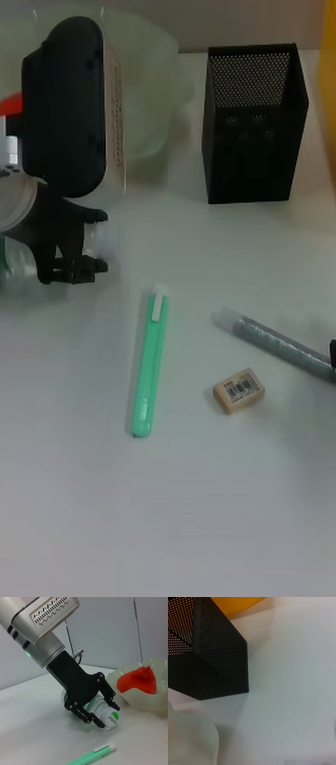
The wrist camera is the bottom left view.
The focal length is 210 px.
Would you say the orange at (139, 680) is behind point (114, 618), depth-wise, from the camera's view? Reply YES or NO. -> NO
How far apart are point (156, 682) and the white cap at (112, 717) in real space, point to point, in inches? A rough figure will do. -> Point (156, 682) and the white cap at (112, 717) are 9 inches apart.
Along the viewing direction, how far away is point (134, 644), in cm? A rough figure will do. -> The depth of point (134, 644) is 64 centimetres.
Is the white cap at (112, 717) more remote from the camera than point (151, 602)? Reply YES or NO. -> NO
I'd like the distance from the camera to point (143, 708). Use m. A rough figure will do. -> From the lens, point (143, 708) is about 0.44 metres away.
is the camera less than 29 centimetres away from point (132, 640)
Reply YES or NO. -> NO
